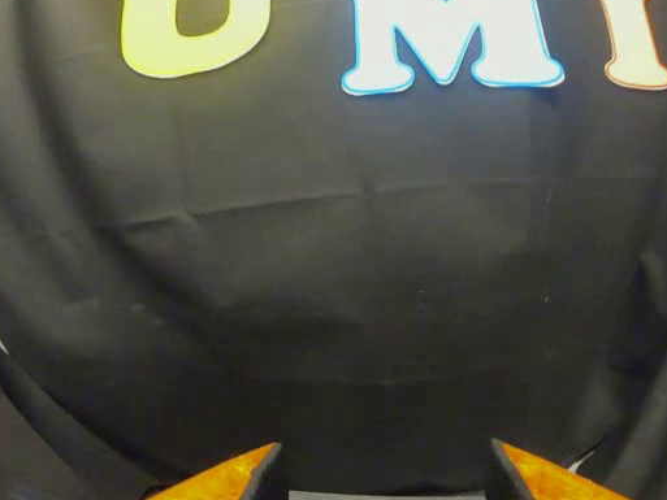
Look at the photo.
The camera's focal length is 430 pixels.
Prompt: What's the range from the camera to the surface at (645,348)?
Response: Approximately 29.7 inches

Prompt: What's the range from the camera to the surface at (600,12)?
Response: Approximately 20.8 inches

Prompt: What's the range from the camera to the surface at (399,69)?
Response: Approximately 24.4 inches

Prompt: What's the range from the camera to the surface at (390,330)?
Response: Approximately 29.6 inches

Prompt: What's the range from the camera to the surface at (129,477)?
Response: Approximately 37.1 inches

